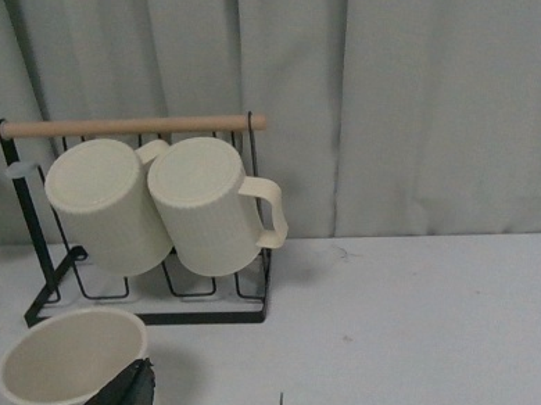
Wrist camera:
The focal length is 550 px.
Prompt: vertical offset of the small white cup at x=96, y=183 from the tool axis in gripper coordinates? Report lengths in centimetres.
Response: 10.4 cm down

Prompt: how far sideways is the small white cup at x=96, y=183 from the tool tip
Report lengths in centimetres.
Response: 17.3 cm left

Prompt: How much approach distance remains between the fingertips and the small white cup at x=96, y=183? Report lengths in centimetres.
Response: 30.7 cm

